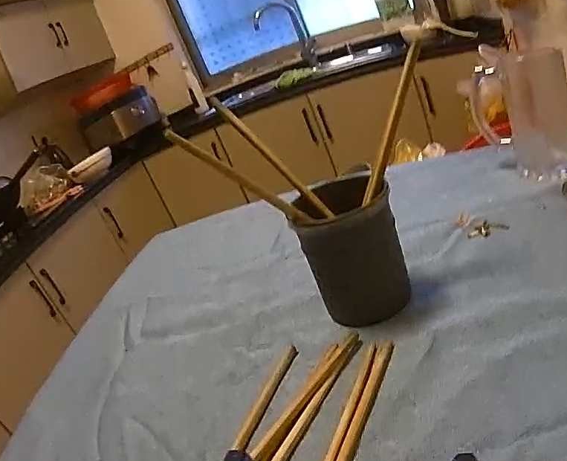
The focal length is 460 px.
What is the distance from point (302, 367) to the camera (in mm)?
340

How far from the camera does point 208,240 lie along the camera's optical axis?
66.3 centimetres

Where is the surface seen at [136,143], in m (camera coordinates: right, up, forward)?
(-0.605, 0.377, 1.809)

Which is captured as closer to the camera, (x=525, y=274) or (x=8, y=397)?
(x=525, y=274)

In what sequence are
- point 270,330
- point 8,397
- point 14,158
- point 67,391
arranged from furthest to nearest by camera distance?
point 14,158, point 8,397, point 67,391, point 270,330

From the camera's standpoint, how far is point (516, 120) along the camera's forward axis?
47.1 cm

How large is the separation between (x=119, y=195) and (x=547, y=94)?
1499mm

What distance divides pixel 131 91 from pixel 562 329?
181.0 cm

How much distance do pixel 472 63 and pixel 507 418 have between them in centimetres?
141.0

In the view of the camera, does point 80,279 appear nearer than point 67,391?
No

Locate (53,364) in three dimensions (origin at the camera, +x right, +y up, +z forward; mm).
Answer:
(-676, -342, 1162)

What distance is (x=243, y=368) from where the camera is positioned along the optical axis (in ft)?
1.21

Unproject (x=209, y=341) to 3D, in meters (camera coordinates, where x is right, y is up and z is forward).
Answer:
(-0.071, -0.103, 0.425)

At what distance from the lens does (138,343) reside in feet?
1.57

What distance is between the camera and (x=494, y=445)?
214 millimetres

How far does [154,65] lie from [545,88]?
2081mm

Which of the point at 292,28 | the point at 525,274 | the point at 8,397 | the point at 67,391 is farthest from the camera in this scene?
the point at 292,28

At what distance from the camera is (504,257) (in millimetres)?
367

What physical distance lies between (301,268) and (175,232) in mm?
351

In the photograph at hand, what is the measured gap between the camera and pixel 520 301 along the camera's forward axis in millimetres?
310

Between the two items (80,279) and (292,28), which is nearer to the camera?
(80,279)

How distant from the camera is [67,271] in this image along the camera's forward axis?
1.31 metres

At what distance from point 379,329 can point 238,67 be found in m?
2.12
